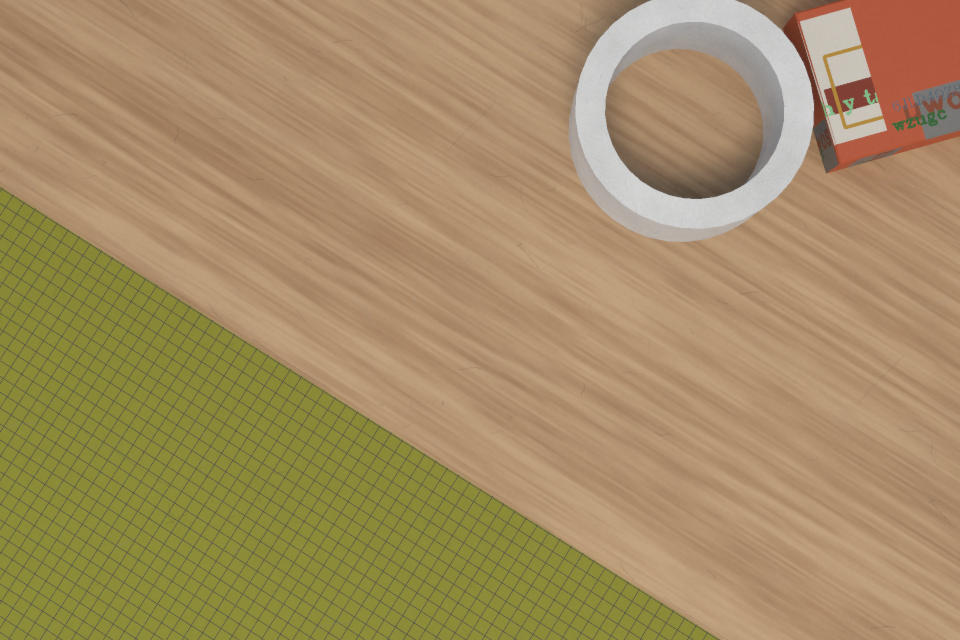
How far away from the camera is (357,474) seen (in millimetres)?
1381

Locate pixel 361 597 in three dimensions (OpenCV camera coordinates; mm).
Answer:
(-106, 248, 1374)

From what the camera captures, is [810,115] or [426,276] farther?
[426,276]

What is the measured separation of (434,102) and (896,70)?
8.06 inches

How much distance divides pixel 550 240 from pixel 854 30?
16.2cm

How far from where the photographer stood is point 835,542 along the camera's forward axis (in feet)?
2.256

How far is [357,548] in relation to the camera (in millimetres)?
1377

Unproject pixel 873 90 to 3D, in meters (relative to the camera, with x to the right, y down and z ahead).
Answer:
(0.172, -0.100, 0.672)

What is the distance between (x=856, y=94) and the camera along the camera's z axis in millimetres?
672

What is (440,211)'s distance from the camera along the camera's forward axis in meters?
0.697

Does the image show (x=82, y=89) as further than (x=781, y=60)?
Yes

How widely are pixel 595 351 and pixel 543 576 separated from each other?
716 mm

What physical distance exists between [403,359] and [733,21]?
20.6cm

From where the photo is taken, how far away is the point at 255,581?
1.375m

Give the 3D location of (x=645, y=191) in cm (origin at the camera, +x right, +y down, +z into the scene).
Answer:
(7.0, -5.4, 64.9)

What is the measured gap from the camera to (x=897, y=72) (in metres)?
0.673

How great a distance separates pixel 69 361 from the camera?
1387 mm

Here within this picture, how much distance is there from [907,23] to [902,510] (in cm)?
21.6

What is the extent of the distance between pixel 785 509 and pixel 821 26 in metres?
0.214

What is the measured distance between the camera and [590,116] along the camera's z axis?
2.137 ft
